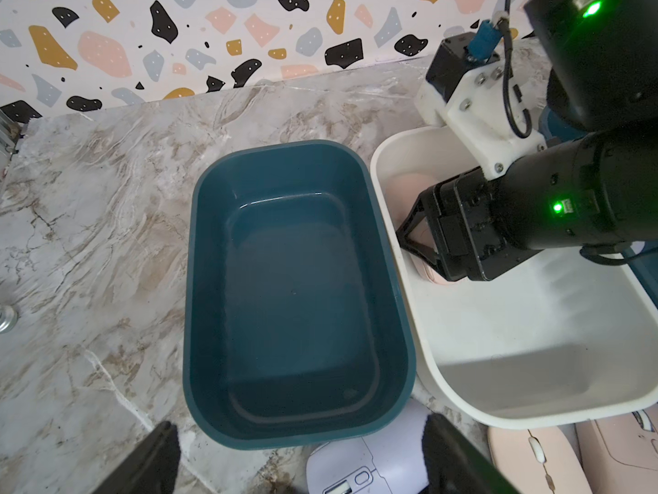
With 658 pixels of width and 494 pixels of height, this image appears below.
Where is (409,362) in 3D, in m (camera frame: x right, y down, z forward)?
(0.053, 0.074, 0.213)

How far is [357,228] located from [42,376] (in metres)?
0.331

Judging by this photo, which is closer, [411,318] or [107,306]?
[411,318]

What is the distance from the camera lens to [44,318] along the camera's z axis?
0.928 feet

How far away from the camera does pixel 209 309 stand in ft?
0.839

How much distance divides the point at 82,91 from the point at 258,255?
1.212ft

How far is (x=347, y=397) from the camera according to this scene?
0.836ft

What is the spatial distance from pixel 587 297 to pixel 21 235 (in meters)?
0.579

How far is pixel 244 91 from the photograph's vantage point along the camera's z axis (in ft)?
1.435

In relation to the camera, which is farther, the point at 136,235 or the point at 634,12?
the point at 136,235

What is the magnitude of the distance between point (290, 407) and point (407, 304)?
0.410ft

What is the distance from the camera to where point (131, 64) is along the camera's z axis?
40.5 centimetres

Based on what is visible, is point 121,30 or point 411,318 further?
point 121,30

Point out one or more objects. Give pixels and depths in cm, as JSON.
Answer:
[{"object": "lavender mouse", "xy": [369, 478], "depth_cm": 20.6}]

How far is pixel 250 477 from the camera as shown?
0.232 metres

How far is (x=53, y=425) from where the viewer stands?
0.240 metres

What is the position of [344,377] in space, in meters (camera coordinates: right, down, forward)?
(0.012, 0.105, 0.262)

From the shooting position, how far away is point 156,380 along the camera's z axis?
0.855ft
